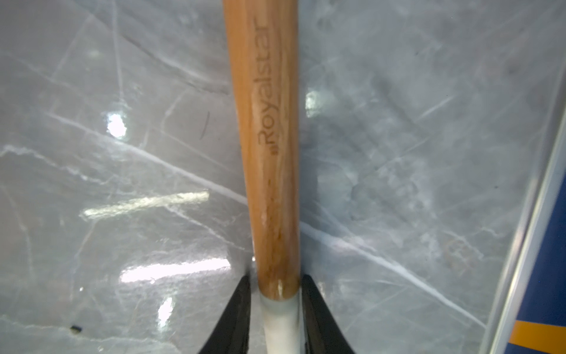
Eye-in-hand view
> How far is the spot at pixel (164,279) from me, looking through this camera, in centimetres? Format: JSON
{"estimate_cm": 9.4}
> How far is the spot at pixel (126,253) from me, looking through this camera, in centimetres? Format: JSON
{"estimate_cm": 8.9}
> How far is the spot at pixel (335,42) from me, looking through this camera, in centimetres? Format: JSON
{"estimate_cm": 7.0}
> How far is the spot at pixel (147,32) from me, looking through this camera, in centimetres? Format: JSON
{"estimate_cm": 6.5}
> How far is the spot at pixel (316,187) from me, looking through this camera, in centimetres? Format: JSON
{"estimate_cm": 8.5}
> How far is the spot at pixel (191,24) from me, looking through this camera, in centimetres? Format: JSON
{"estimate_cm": 6.5}
